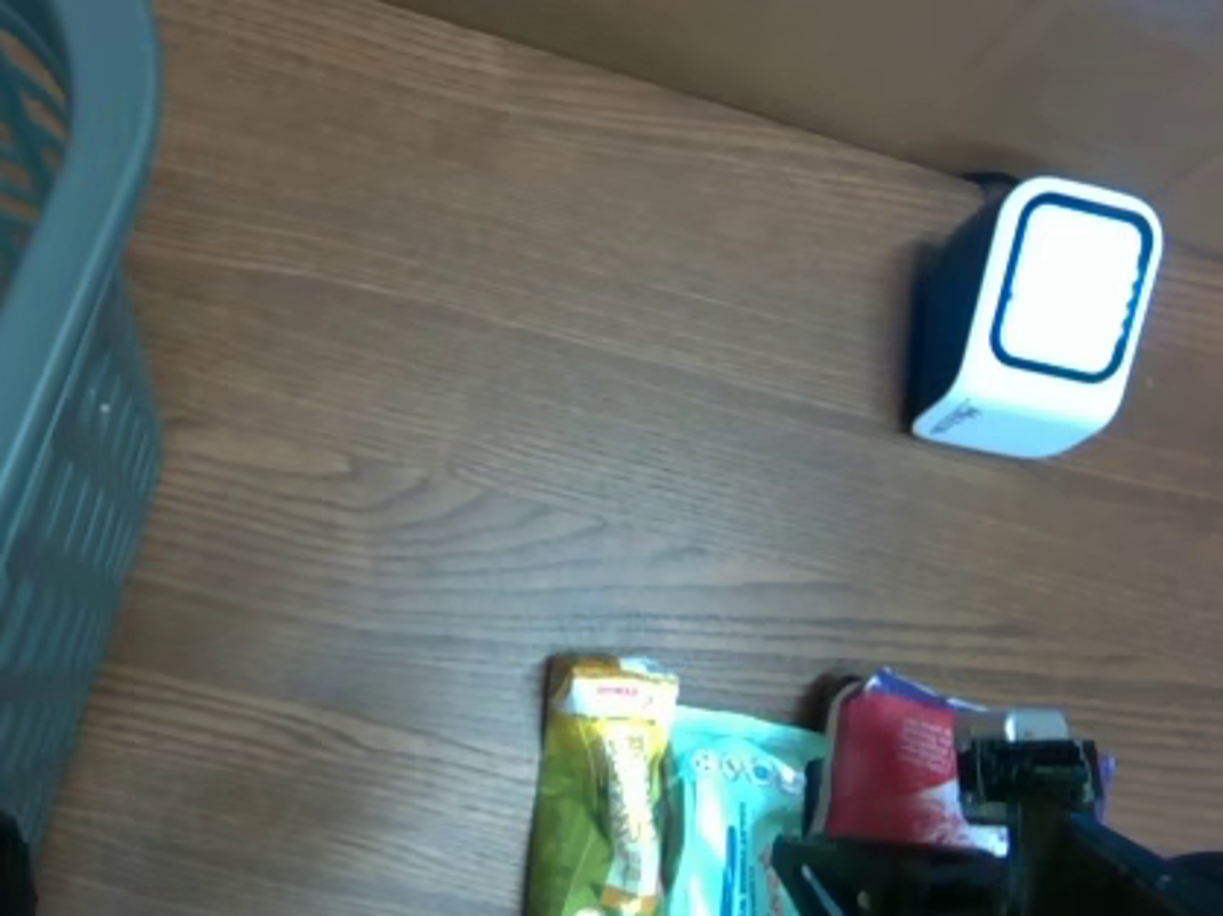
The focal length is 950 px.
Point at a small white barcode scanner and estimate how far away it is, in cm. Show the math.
Pixel: (1040, 288)
Edge pixels: (997, 450), (1065, 181)
Apparent span = √((1065 - 997)² + (450 - 181)²) = 277 px
Physical span ≈ 13.6 cm
Distance = focal length · physical span / apparent span = 950 · 13.6 / 277 = 46.6 cm
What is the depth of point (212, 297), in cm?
47.6
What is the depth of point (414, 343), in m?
0.49
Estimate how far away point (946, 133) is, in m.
0.52
